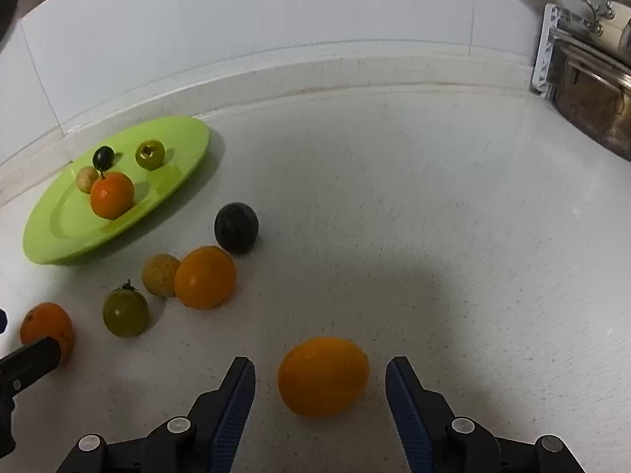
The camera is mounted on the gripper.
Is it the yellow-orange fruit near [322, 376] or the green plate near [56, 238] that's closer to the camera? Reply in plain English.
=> Of the yellow-orange fruit near [322, 376] and the green plate near [56, 238], the lower depth value goes to the yellow-orange fruit.
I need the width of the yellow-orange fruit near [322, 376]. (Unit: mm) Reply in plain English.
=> The width of the yellow-orange fruit near [322, 376] is 36 mm.
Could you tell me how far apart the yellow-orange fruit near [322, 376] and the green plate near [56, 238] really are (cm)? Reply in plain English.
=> Going straight from the yellow-orange fruit near [322, 376] to the green plate near [56, 238] covers 26.6 cm.
